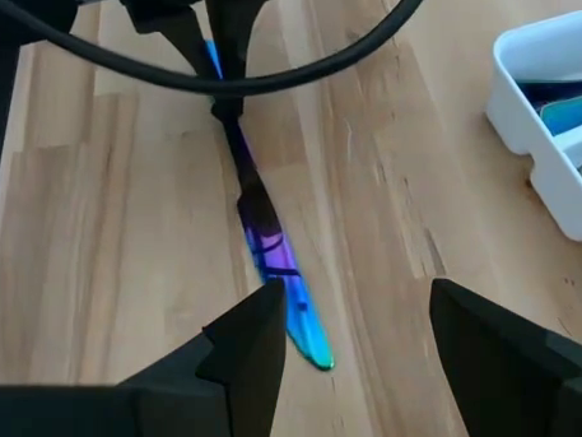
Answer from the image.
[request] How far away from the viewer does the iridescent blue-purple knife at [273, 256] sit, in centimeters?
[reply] Somewhere near 22.6 cm.
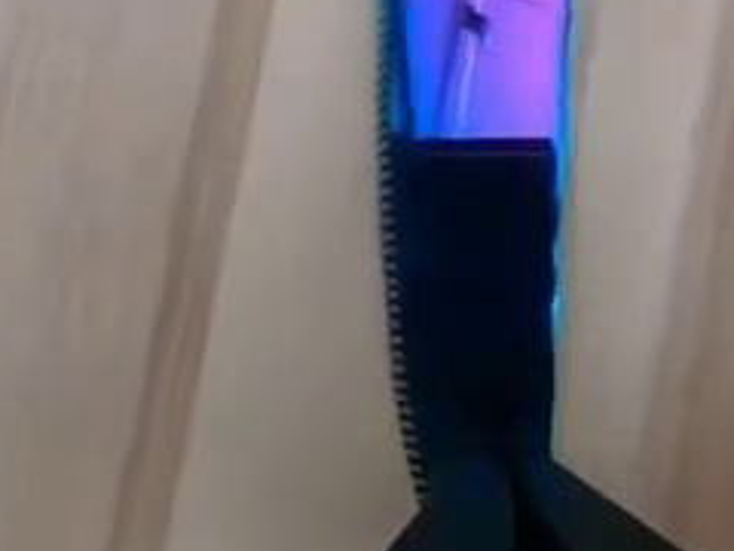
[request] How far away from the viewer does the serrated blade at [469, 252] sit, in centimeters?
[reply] Somewhere near 10.4 cm.
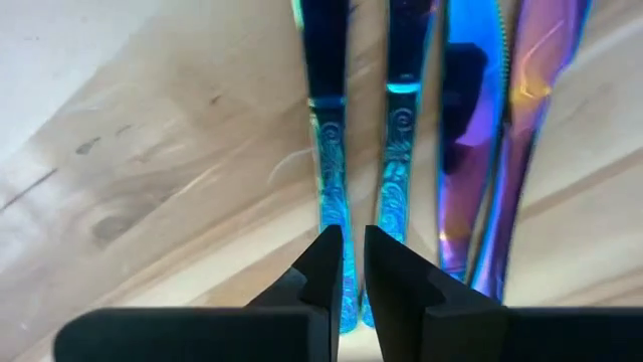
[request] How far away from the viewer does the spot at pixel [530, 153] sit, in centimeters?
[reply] Somewhere near 11.6 cm.
